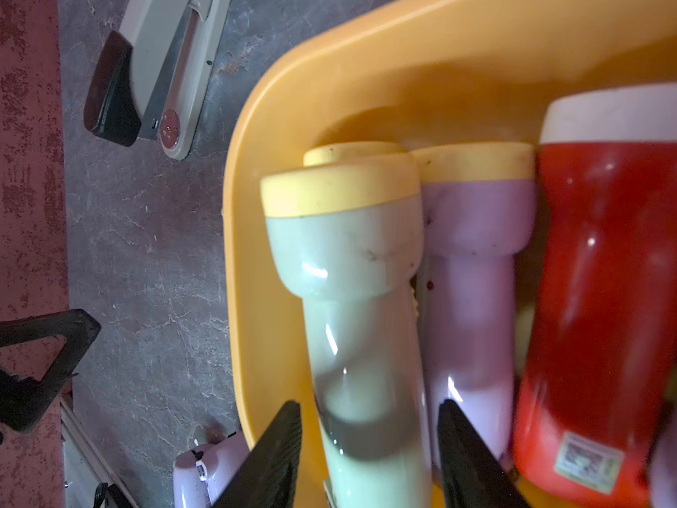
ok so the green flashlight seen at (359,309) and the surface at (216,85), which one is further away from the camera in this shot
The surface at (216,85).
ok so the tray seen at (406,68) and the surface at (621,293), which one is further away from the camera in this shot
The tray seen at (406,68).
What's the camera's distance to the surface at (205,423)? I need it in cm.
29.4 centimetres.
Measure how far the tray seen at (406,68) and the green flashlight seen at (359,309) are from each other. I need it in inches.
2.8 inches.
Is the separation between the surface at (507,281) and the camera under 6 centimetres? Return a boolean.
False
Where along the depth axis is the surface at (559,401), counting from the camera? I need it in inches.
3.5 inches.
